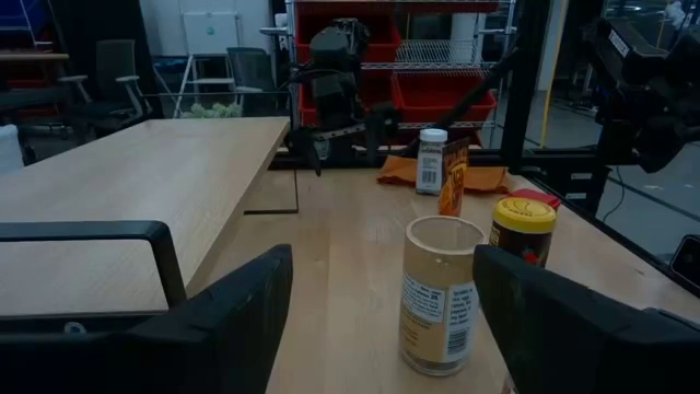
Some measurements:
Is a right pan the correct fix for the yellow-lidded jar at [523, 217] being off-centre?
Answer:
Yes
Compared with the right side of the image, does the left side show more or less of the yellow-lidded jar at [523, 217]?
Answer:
Less
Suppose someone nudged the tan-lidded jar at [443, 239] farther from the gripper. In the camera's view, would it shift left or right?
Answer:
Right
